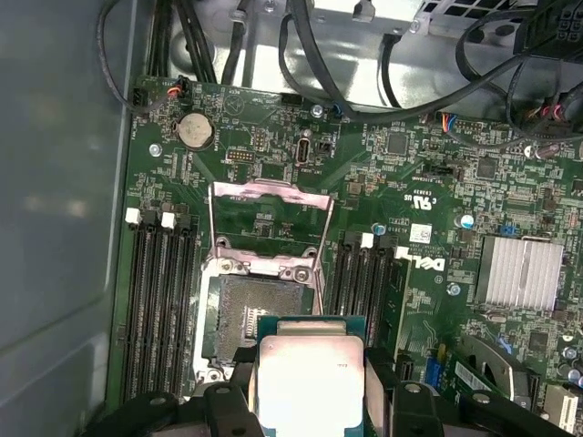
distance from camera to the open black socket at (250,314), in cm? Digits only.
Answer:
22.5
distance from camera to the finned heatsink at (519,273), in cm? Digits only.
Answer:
21.7
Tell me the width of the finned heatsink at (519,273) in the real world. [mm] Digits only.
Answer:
46
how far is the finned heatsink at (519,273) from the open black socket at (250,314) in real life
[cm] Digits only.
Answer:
16.7
